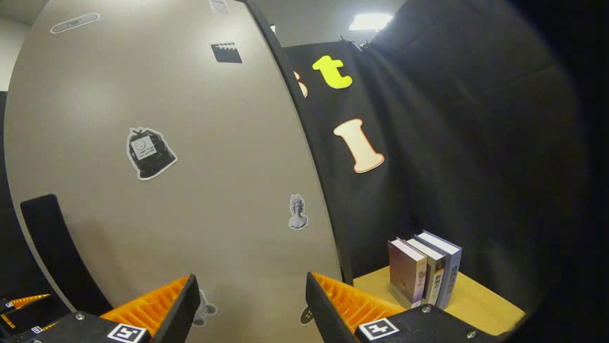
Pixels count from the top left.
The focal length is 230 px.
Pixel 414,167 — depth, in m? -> 0.984
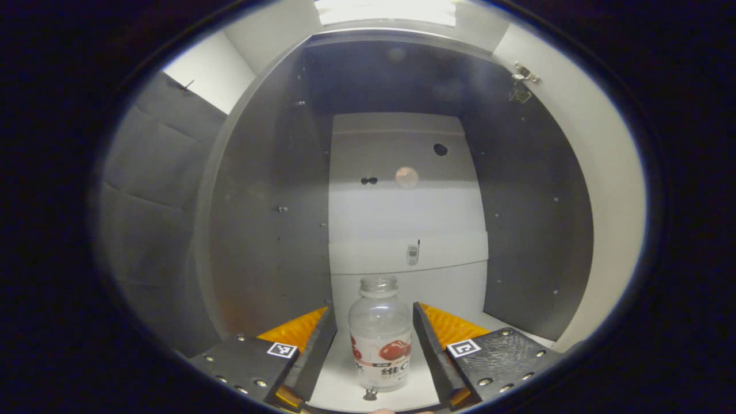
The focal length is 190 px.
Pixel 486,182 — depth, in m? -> 0.364
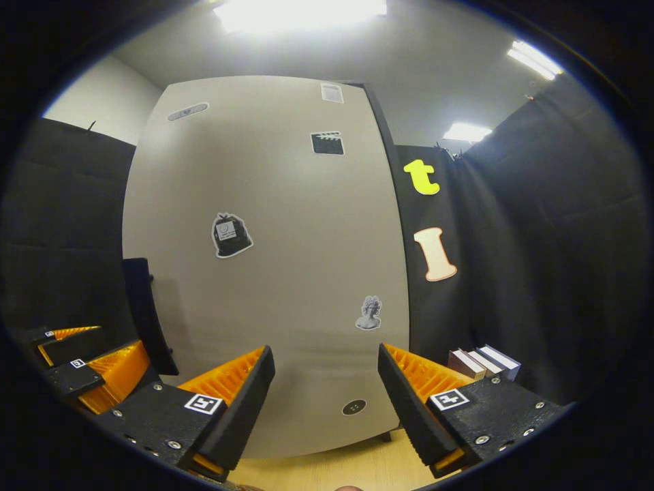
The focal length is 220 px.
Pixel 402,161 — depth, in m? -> 1.168
